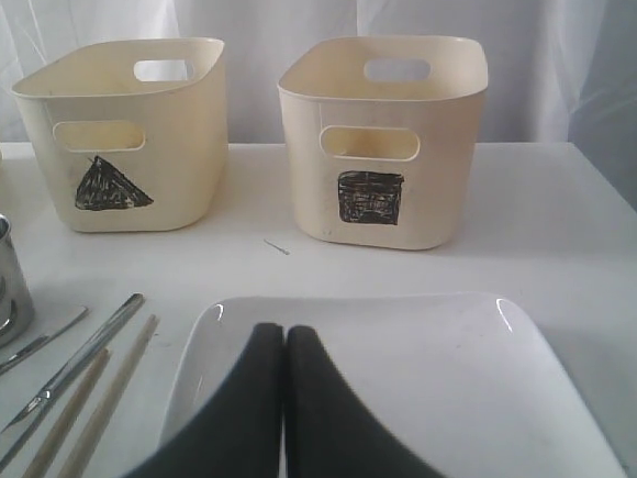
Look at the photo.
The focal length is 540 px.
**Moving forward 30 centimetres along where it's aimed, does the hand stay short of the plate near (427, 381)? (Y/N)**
N

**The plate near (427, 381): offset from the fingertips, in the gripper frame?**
0.100 metres right / 0.163 metres down / 0.204 metres forward

